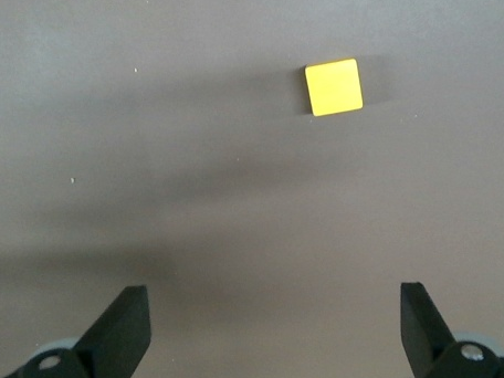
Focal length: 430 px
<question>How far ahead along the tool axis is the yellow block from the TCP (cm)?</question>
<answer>26.7 centimetres</answer>
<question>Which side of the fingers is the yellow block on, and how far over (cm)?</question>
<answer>4.4 centimetres to the right</answer>
